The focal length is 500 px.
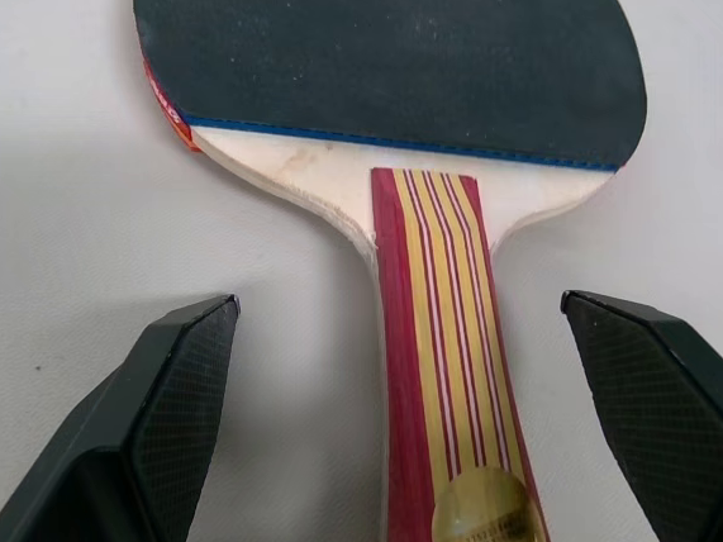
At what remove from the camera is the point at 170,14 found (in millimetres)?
119

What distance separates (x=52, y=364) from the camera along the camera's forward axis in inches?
3.76

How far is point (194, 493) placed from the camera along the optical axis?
76 millimetres

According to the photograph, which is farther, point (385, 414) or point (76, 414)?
point (385, 414)

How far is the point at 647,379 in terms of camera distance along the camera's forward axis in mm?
78

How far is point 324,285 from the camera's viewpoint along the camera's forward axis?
0.385 feet

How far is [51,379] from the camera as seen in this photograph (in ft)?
0.310

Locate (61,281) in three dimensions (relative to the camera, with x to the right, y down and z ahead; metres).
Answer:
(-0.063, 0.002, 0.102)

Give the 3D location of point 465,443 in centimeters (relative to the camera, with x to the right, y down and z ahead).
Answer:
(1.8, 2.9, 8.6)

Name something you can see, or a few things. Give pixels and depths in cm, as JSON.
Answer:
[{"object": "table tennis paddle", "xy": [391, 55], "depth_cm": 13.3}]

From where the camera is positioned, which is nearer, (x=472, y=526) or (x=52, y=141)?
(x=472, y=526)

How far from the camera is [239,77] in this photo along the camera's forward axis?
0.117 meters

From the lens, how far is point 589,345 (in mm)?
97

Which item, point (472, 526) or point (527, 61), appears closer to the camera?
point (472, 526)

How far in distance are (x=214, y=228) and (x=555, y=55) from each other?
0.371 feet

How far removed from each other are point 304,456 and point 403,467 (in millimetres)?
22

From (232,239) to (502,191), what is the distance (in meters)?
0.067

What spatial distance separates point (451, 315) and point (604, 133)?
0.085m
